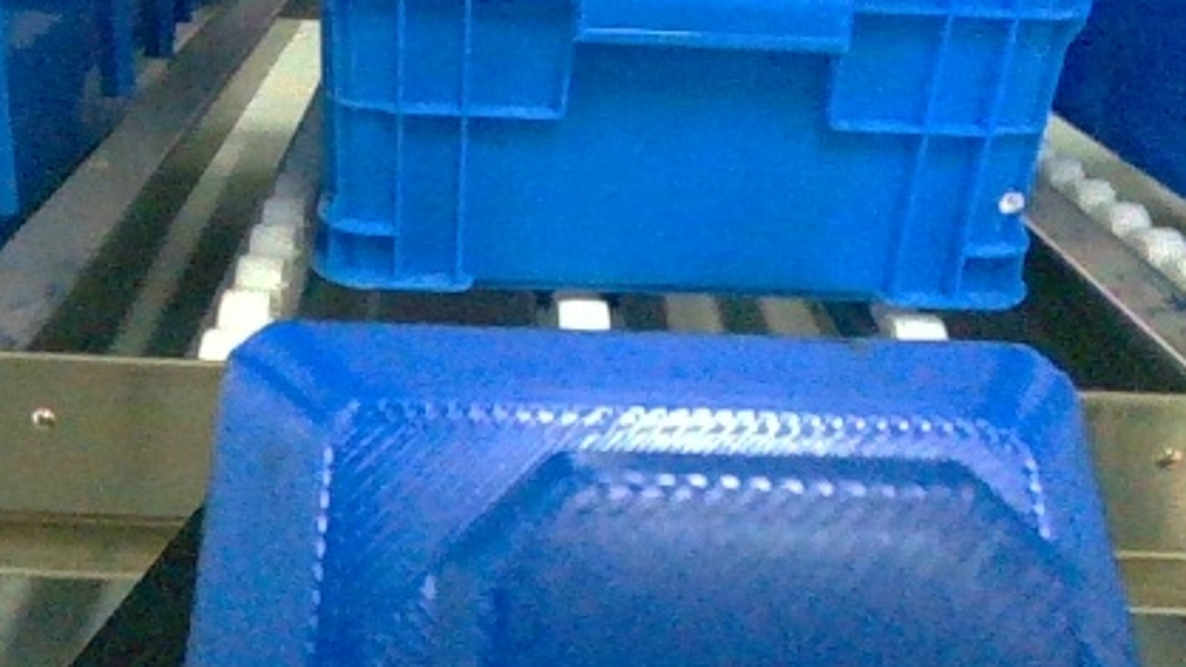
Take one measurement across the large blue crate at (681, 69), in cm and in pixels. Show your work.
Actual span ≈ 29.7 cm
Edges: (325, 57), (1054, 82)
Span in the image = sqrt((1054 - 325)^2 + (82 - 57)^2) = 729 px
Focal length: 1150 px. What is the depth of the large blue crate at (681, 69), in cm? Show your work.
Distance = focal length * actual span / span in the image = 1150 * 29.7 / 729 = 46.9 cm
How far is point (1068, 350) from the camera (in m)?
0.520
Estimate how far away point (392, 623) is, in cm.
6.9
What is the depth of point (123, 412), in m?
0.413
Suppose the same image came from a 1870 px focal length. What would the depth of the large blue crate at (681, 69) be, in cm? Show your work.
Distance = focal length * actual span / span in the image = 1870 * 29.7 / 729 = 76.2 cm
